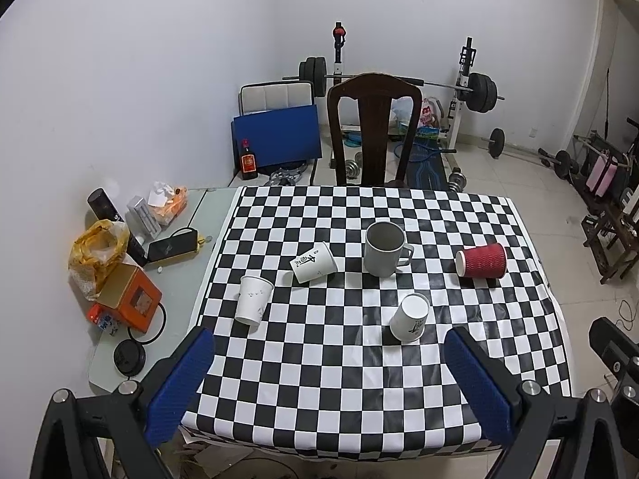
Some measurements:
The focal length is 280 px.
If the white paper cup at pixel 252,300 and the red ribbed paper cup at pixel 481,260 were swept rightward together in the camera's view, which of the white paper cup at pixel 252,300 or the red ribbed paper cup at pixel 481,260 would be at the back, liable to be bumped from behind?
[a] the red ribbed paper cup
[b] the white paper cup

[b]

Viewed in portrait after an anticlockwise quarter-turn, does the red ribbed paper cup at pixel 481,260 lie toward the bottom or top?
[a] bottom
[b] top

[b]

